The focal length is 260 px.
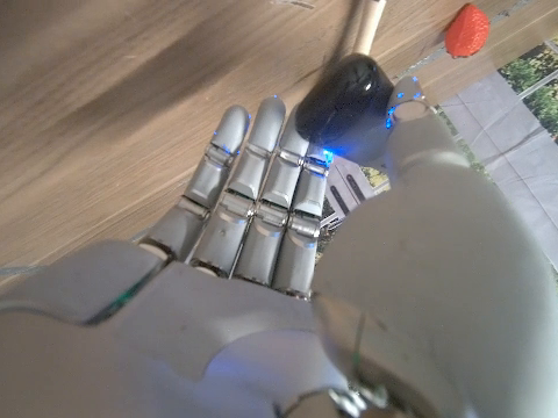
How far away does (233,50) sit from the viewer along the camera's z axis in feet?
0.601

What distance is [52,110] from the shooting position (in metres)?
0.160

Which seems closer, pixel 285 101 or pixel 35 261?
pixel 285 101

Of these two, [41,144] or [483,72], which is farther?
[483,72]

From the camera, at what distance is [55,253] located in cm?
31.5

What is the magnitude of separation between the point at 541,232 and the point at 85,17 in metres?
0.772

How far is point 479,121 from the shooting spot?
0.580 metres

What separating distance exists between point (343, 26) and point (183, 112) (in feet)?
0.477

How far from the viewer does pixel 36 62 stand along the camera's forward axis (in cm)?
13.4

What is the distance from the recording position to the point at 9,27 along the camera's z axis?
0.118 metres

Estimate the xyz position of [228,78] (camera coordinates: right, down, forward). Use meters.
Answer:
(-0.038, -0.093, 0.205)

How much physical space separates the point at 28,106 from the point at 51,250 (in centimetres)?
21.6

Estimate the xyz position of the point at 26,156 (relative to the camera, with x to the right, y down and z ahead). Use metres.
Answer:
(-0.165, -0.032, 0.179)

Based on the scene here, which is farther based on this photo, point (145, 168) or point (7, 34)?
point (145, 168)

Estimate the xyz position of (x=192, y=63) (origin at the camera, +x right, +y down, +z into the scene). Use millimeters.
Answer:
(-57, -88, 177)

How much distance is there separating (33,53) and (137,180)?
0.144 meters

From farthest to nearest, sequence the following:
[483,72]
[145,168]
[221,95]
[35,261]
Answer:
[483,72]
[35,261]
[145,168]
[221,95]

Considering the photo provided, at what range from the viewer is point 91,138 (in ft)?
0.628

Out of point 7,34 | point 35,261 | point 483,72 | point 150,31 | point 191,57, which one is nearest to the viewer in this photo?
point 7,34

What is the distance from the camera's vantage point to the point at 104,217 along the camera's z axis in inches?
11.71

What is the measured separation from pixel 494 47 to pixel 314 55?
419 mm

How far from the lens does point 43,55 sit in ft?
0.435

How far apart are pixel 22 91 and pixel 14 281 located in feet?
0.976
